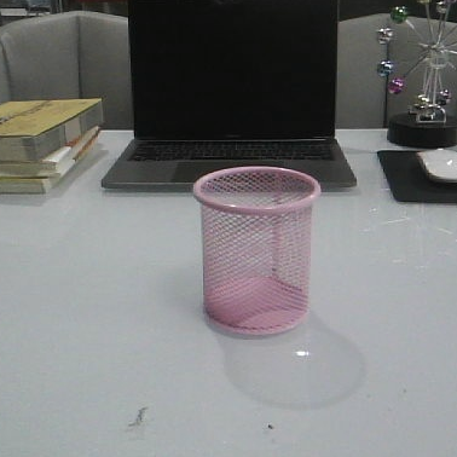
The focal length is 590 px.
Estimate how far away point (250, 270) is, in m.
0.399
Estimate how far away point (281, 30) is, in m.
0.853
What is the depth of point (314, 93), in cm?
87.1
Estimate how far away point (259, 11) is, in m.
0.850
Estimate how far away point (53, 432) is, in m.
0.337
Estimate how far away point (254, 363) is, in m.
0.398
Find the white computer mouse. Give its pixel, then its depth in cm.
(440, 166), 70.5 cm
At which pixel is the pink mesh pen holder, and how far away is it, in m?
(258, 221), 0.385 m
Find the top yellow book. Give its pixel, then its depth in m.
(23, 133), 0.696 m
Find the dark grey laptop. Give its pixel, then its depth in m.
(220, 80), 0.869 m
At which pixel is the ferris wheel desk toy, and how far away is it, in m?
(434, 42), 0.856 m
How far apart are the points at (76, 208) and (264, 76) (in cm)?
35.9
